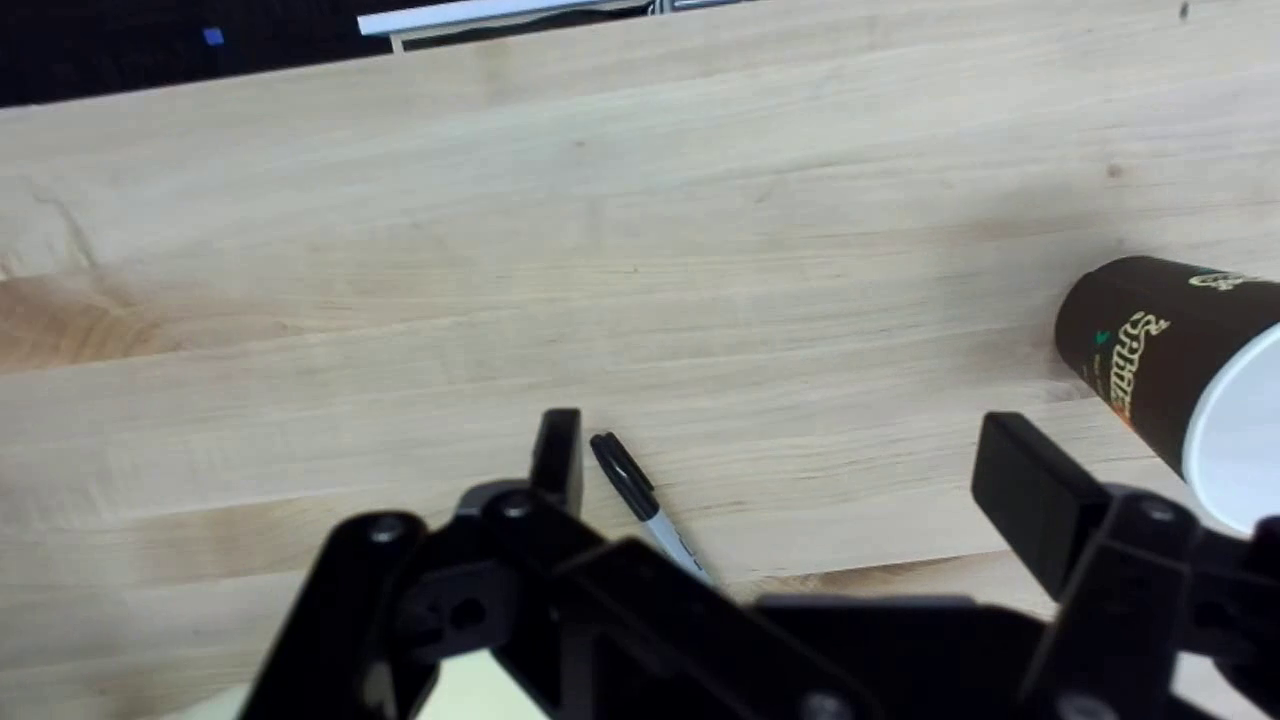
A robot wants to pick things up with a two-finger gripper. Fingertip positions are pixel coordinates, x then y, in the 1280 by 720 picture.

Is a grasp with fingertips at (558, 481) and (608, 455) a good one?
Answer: No

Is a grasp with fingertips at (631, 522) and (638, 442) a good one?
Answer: No

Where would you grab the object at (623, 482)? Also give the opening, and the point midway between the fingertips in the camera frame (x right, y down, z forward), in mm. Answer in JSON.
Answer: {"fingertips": [[608, 505], [671, 472]], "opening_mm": 37, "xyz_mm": [-3, 63, 364]}

